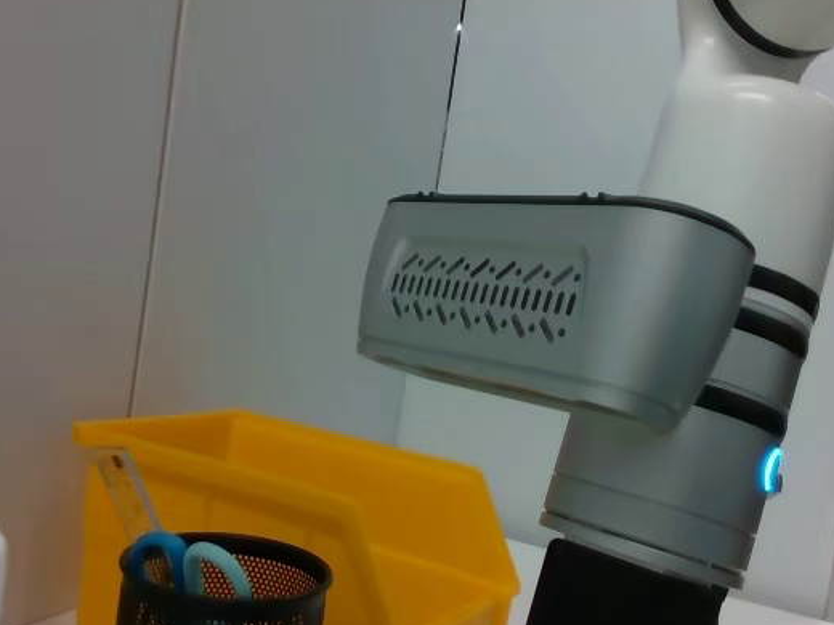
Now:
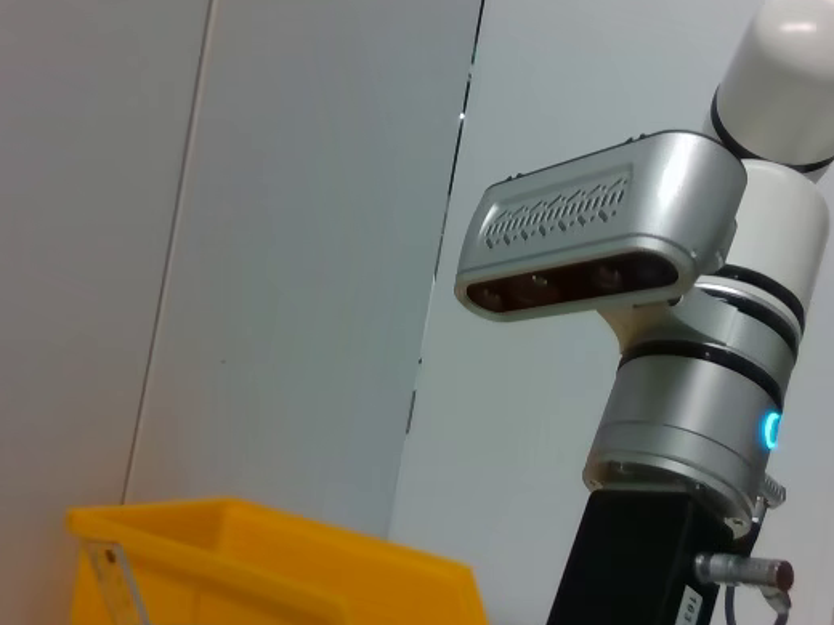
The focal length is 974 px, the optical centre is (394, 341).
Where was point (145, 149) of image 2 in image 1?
[132, 50]
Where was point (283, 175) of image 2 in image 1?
[277, 77]
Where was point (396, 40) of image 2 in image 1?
out of view
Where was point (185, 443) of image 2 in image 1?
[189, 355]
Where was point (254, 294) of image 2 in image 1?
[253, 202]
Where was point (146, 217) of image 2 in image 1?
[138, 121]
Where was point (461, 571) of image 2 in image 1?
[471, 473]
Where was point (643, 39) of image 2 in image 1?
out of view
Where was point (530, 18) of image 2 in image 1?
out of view
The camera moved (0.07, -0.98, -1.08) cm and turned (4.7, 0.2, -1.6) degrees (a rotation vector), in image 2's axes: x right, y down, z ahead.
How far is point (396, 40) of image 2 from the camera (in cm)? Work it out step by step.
In image 1: out of view, so can't triangulate
Depth by eye ≈ 83.4 cm
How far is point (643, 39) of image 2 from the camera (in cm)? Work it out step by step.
In image 1: out of view, so can't triangulate
Depth by eye ≈ 90.9 cm
